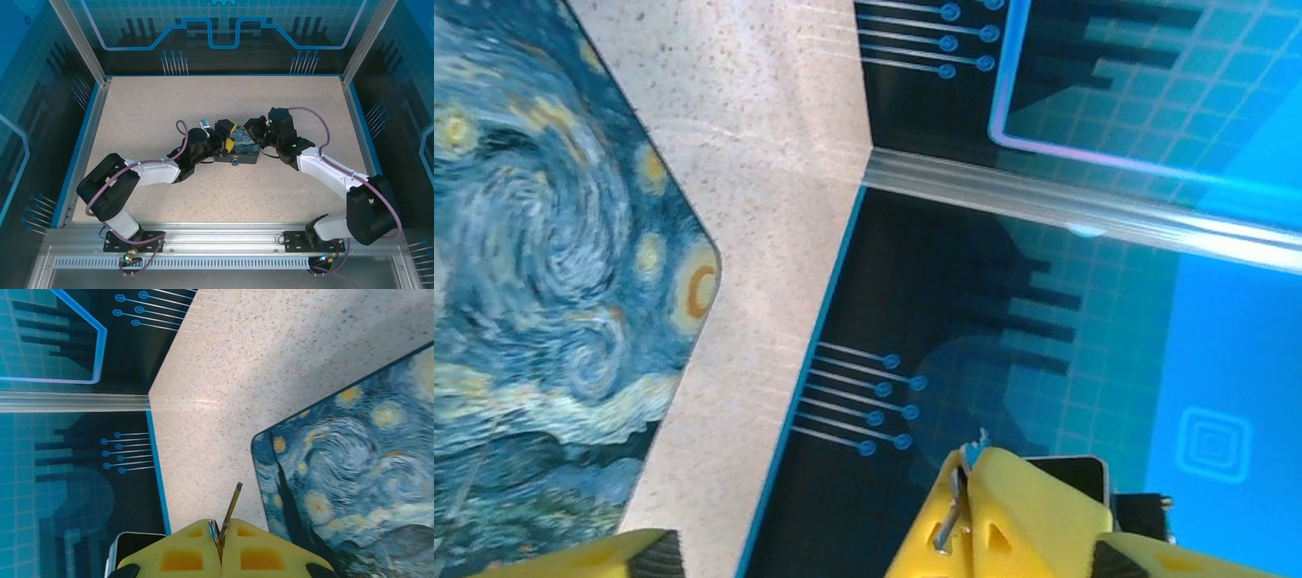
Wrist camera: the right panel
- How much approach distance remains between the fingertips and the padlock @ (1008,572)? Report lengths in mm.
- 15 mm ahead.
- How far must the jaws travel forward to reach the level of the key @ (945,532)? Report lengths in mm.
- Estimated 23 mm.
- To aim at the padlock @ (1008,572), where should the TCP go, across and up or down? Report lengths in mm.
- Go 26 mm to the right and 20 mm down.
